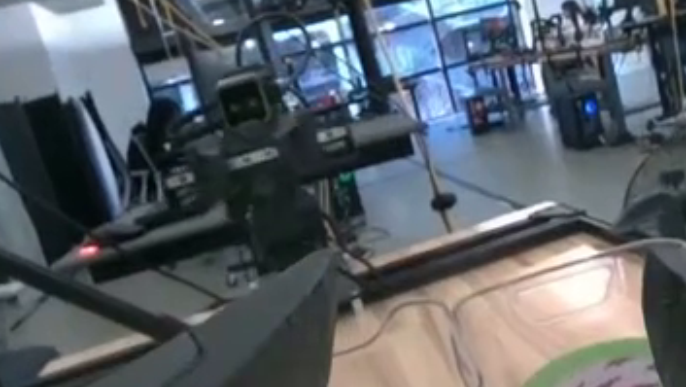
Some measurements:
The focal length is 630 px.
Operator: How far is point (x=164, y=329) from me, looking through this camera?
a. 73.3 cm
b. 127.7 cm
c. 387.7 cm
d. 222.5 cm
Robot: a.
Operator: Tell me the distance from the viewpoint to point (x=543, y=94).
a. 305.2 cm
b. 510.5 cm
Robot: b.
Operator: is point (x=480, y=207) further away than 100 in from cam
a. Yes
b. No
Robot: a.
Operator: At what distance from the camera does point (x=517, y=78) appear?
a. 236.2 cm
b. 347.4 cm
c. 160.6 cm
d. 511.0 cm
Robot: d.
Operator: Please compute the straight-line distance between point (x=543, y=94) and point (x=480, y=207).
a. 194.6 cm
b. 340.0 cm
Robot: a.
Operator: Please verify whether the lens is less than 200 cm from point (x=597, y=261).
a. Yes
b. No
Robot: a.
